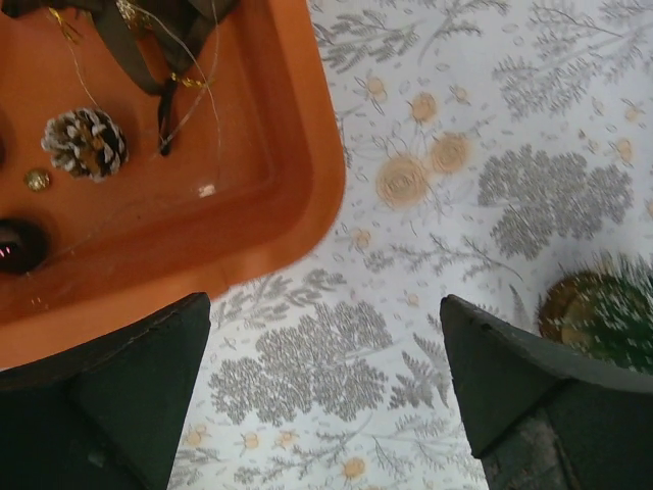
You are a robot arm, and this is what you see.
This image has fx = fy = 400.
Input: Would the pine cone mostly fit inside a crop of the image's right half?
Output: no
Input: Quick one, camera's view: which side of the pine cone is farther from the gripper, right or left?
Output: left
